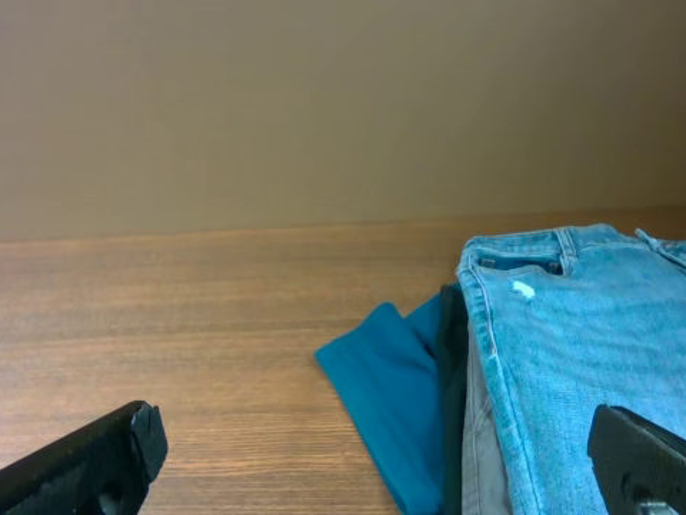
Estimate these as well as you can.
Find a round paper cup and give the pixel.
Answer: The camera can't see the round paper cup from here.
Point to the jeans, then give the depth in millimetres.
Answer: x=639, y=374, 288 millimeters
